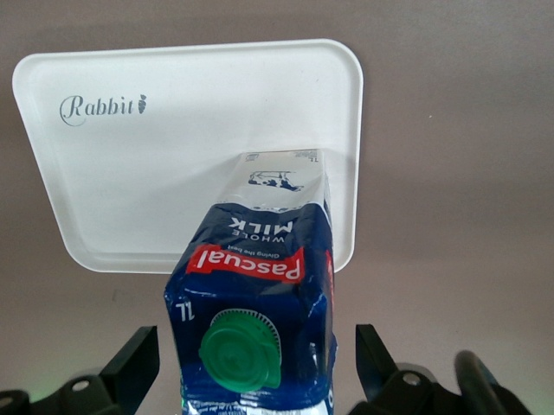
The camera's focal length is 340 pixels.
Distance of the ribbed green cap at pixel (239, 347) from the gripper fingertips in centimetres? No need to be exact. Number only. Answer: 4
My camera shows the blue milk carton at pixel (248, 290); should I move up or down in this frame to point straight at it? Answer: up
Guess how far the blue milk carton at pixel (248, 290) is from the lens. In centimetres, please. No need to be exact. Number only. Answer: 14
